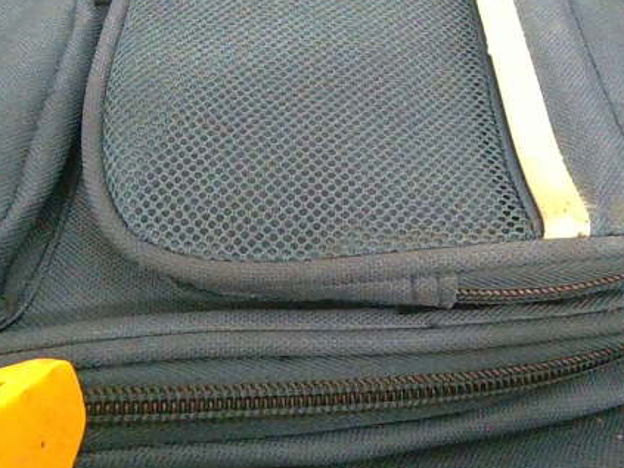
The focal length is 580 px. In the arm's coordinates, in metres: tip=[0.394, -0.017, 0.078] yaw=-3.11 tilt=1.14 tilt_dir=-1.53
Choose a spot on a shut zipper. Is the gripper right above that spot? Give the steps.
Shut zipper: at (360, 384)
Spot straight below the gripper: (360, 428)
Offset right in the image ~ -0.001 m
Offset up in the image ~ 0.007 m
Image right, in the arm's axes = (cos(yaw), sin(yaw)) = (cos(-3.11), sin(-3.11)) = (-1.000, -0.032)
Image up, in the arm's axes = (-sin(yaw), cos(yaw)) = (0.032, -1.000)
Move = offset right * image right + offset up * image up = -0.001 * (-1.000, -0.032) + 0.007 * (0.032, -1.000) = (0.001, -0.007) m
New position = tip + move = (0.394, -0.017) + (0.001, -0.007) = (0.395, -0.024) m
Distance to move = sqrt(0.001**2 + (-0.007)**2) = 0.007 m
Lined up (within 0.02 m)? 0.007 < 0.02, so yes
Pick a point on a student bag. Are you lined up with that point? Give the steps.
Student bag: at (332, 83)
Spot straight below the gripper: (360, 428)
Offset right in the image ~ -0.007 m
Offset up in the image ~ 0.071 m
Image right, in the arm's axes = (cos(yaw), sin(yaw)) = (cos(-3.11), sin(-3.11)) = (-1.000, -0.032)
Image up, in the arm's axes = (-sin(yaw), cos(yaw)) = (0.032, -1.000)
Move = offset right * image right + offset up * image up = -0.007 * (-1.000, -0.032) + 0.071 * (0.032, -1.000) = (0.009, -0.071) m
New position = tip + move = (0.394, -0.017) + (0.009, -0.071) = (0.403, -0.088) m
Distance to move = sqrt(0.009**2 + (-0.071)**2) = 0.072 m
Lined up (within 0.02 m)? 0.072 >= 0.02, so no
